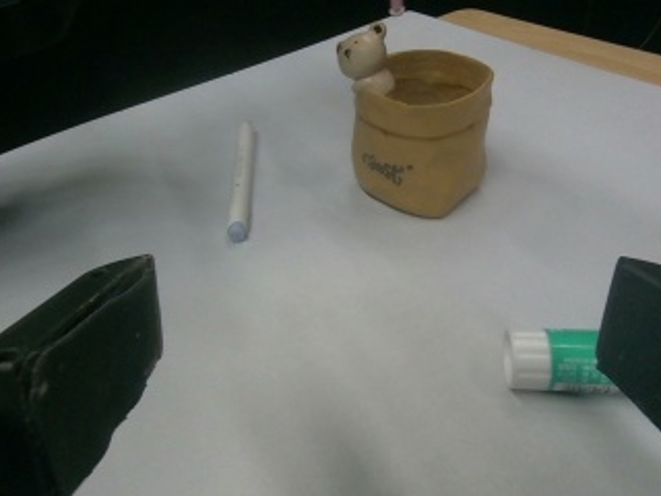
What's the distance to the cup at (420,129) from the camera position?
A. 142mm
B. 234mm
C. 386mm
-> B. 234mm
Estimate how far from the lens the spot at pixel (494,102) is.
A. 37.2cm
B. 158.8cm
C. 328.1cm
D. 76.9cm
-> A. 37.2cm
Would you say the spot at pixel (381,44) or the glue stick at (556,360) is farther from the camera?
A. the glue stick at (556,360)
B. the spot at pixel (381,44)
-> B. the spot at pixel (381,44)
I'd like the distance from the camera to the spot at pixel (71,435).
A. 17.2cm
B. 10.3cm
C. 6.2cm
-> C. 6.2cm
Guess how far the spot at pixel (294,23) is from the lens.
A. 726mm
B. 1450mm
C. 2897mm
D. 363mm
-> A. 726mm
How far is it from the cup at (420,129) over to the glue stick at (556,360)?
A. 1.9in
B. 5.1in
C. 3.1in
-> B. 5.1in
